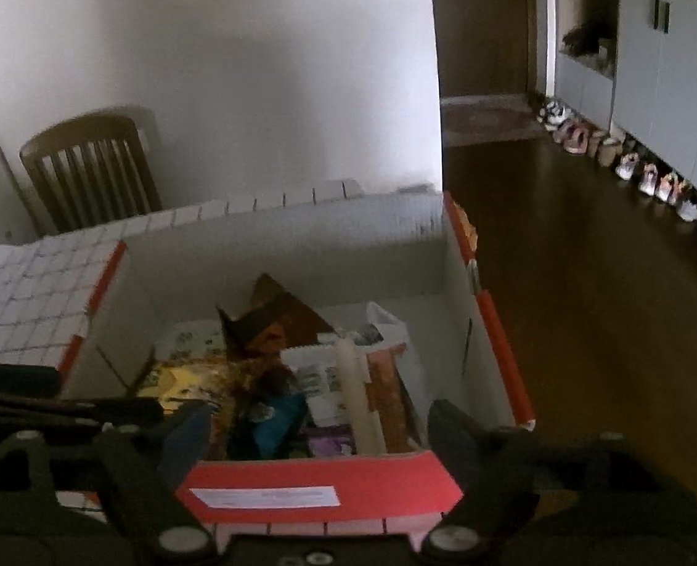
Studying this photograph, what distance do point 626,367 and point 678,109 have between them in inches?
47.33

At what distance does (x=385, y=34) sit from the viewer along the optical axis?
1.052 m

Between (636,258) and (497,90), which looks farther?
(497,90)

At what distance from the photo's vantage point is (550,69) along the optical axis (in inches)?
97.40

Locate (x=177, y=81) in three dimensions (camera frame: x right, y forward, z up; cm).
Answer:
(-43.9, 106.2, 53.4)

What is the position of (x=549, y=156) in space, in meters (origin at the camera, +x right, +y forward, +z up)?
(1.049, 2.167, 0.664)

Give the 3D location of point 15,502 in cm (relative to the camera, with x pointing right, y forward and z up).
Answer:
(-5.2, 5.2, -3.4)

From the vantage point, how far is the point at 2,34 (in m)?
0.846

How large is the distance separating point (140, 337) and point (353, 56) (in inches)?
38.20

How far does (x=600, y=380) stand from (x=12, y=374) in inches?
53.37

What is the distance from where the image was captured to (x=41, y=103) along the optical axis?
39.83 inches

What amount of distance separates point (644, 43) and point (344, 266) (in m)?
2.105

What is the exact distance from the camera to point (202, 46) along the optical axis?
3.322ft

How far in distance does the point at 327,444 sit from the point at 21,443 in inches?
7.60

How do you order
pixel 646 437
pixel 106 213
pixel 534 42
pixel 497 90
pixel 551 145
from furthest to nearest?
pixel 497 90, pixel 534 42, pixel 551 145, pixel 106 213, pixel 646 437

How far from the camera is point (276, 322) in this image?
1.107ft

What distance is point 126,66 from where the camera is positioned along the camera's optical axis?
3.297 feet

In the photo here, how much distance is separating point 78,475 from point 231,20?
3.823 feet

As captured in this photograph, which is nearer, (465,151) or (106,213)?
(106,213)

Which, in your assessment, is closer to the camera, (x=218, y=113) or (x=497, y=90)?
(x=218, y=113)

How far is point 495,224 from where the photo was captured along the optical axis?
69.81 inches

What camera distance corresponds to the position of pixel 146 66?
101.9 cm

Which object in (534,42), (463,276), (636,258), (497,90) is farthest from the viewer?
(497,90)
